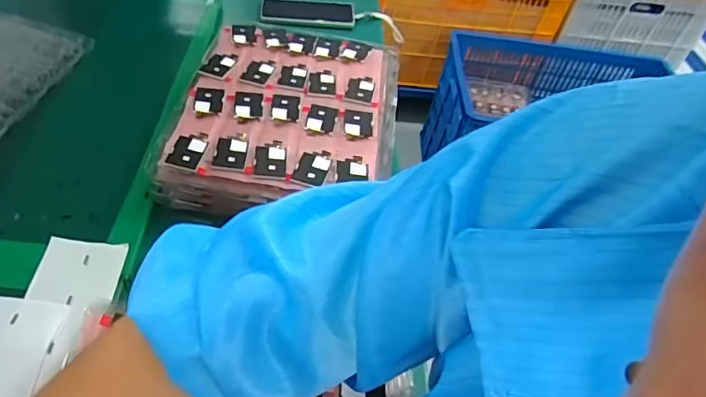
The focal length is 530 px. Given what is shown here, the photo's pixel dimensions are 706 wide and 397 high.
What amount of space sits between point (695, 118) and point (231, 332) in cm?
20.6

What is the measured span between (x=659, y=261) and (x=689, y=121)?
1.97 inches

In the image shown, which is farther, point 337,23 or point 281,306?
point 337,23

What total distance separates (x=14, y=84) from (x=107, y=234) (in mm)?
260

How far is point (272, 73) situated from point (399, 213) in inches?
18.76

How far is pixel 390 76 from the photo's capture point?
2.419 ft

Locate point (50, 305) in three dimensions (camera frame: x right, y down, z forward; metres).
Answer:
(-0.276, 0.097, 0.444)

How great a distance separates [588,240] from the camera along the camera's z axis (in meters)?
0.195

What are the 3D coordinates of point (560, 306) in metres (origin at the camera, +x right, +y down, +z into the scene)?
(0.073, 0.039, 0.200)

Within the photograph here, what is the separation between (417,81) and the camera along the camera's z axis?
1.753 meters

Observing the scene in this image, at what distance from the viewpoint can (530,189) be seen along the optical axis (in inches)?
8.52

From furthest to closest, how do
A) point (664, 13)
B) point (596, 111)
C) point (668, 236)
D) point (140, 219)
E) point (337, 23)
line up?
point (664, 13), point (337, 23), point (140, 219), point (596, 111), point (668, 236)

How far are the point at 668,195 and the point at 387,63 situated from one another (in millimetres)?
591

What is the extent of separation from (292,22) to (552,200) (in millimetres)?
769

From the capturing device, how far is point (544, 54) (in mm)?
1601

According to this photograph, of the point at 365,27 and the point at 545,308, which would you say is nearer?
the point at 545,308

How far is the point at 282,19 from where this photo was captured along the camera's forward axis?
2.914 feet

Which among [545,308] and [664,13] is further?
[664,13]

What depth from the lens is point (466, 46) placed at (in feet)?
5.311

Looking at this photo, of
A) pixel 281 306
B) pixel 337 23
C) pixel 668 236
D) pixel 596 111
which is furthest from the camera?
pixel 337 23

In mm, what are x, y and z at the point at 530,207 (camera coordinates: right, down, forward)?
(66, 4, 213)

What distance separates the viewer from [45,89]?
2.036ft

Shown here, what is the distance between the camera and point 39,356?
413 millimetres
